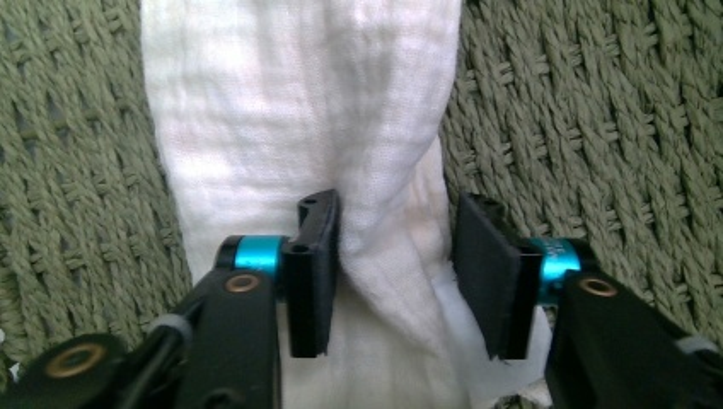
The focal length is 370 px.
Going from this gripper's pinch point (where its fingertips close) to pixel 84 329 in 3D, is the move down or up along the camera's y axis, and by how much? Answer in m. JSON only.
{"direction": "down", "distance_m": 0.032}

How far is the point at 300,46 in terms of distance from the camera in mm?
88

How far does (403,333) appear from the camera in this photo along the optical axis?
0.292 feet

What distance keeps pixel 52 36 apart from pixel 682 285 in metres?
0.197

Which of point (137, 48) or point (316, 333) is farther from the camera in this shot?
point (137, 48)

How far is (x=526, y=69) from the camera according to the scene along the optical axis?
10.3 cm

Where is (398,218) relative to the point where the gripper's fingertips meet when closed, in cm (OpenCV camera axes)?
(-0.1, -0.4, -2.4)

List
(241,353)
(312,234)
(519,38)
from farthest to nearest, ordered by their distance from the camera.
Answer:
(519,38) → (312,234) → (241,353)

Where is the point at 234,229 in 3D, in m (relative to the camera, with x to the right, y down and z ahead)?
(-0.032, 0.006, 0.092)

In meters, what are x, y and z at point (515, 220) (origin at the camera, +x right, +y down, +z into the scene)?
(0.045, 0.005, 0.107)

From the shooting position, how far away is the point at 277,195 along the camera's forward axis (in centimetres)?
9.3

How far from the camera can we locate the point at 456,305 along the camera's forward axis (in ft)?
0.299

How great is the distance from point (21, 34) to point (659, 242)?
194 mm

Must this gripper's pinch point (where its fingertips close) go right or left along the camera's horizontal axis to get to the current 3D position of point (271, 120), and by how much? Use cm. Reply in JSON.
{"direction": "left", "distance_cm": 3.1}

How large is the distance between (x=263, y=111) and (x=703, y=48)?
0.118 m

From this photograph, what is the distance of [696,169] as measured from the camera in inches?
4.07

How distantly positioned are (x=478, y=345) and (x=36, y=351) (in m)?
0.136

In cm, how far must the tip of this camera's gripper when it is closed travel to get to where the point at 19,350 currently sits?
12.5

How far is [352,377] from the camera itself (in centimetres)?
9.4

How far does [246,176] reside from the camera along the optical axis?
9.2 cm

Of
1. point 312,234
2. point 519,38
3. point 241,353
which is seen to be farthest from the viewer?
point 519,38

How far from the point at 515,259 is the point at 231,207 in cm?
6.6

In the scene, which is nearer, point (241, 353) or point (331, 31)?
point (241, 353)

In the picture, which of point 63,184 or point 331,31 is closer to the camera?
point 331,31

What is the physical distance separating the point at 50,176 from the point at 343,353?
102 millimetres

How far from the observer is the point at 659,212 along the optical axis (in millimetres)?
104

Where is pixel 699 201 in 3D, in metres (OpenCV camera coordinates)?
(0.095, -0.001, 0.104)
